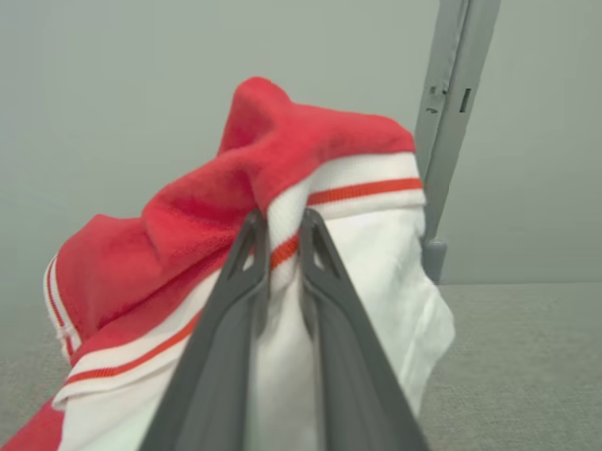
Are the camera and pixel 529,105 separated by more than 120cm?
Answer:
no
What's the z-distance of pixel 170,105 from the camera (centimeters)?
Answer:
50.0cm
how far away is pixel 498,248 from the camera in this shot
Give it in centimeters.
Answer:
70.1cm
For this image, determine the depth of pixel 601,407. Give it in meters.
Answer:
0.293m
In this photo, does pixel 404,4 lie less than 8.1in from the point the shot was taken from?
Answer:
no
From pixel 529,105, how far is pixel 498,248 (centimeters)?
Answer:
25.1cm
